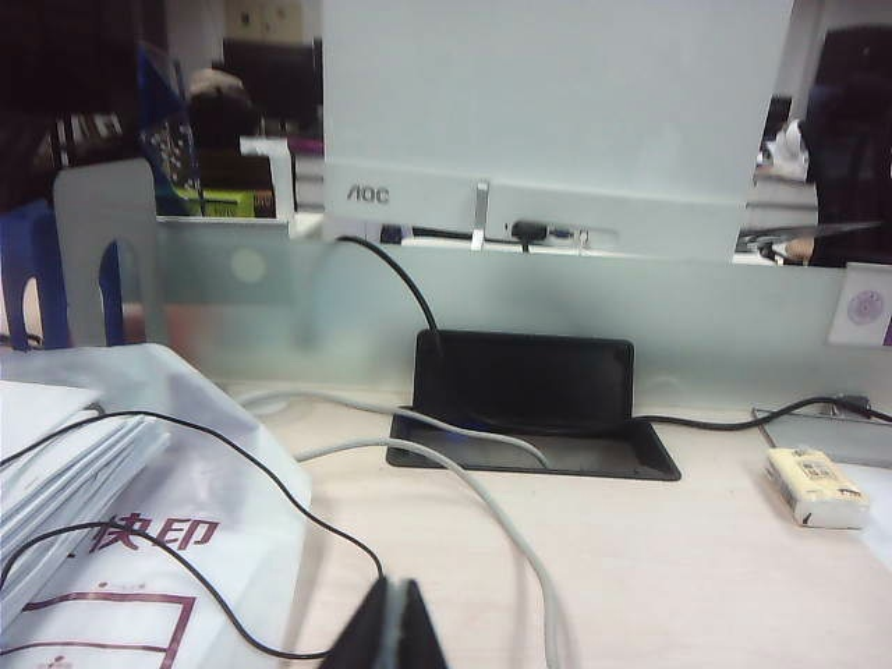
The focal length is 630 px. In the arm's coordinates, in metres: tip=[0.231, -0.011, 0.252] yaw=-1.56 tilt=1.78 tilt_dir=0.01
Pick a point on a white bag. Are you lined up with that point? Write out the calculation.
White bag: at (154, 559)
Where the gripper would land if lowered straight down: below the image
Offset right in the image ≈ -0.173 m
Offset up in the image ≈ 0.249 m
Image right, in the arm's axes = (cos(yaw), sin(yaw)) = (cos(-1.56), sin(-1.56)) = (0.011, -1.000)
Image up, in the arm's axes = (-sin(yaw), cos(yaw)) = (1.000, 0.011)
Move = offset right × image right + offset up × image up = -0.173 × (0.011, -1.000) + 0.249 × (1.000, 0.011) = (0.247, 0.176) m
Goal = tip + move = (0.231, -0.011) + (0.247, 0.176) = (0.478, 0.165) m
Length of the move = √(0.247² + 0.176²) = 0.303 m
Lined up (within 0.02 m)? 0.303 ≥ 0.02, so no
